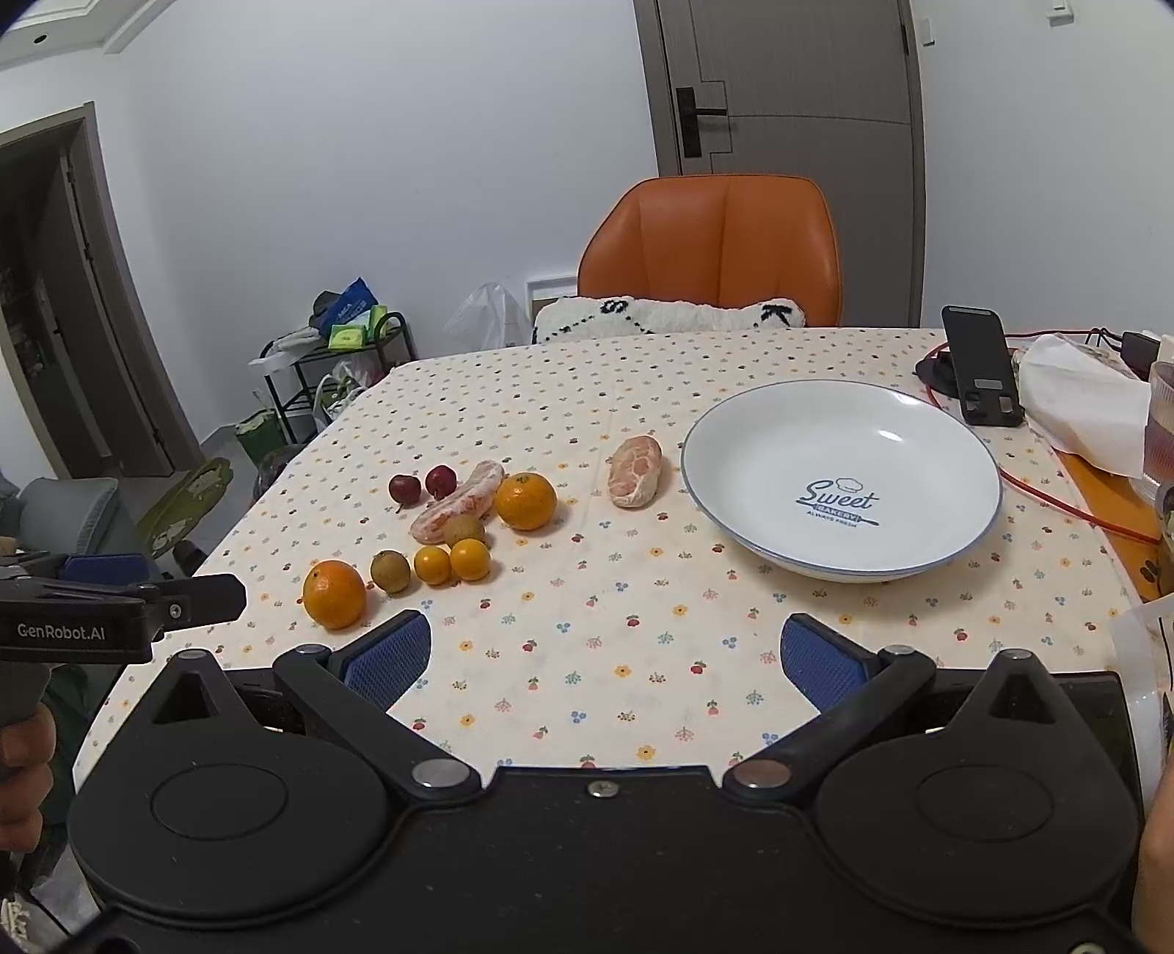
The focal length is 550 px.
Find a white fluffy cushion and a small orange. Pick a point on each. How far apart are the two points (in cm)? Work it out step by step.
White fluffy cushion: pixel (569, 319), depth ≈ 90.2 cm
Small orange: pixel (523, 501), depth ≈ 34.4 cm
Offset in the image plane ≈ 29.2 cm
Depth offset = 90.2 - 34.4 = 55.8 cm
Straight-line distance = √(offset in the image plane² + depth offset²) = √(29.2² + 55.8²) = 63.0 cm
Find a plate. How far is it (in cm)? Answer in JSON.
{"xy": [845, 481], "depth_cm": 34.1}
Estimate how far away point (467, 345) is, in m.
1.689
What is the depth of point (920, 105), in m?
1.194
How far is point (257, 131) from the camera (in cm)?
148.2
